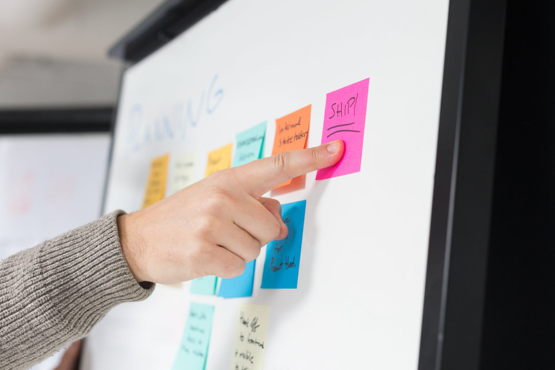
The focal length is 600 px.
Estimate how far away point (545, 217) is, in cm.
42.8
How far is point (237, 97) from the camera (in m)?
0.624
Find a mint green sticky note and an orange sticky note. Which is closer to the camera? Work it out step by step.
Mint green sticky note: pixel (250, 145), depth ≈ 58.3 cm
Orange sticky note: pixel (292, 133), depth ≈ 52.9 cm
Depths: 52.9 < 58.3
Closer: orange sticky note
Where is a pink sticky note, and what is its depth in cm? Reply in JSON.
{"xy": [346, 127], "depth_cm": 47.5}
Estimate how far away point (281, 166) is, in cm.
47.9
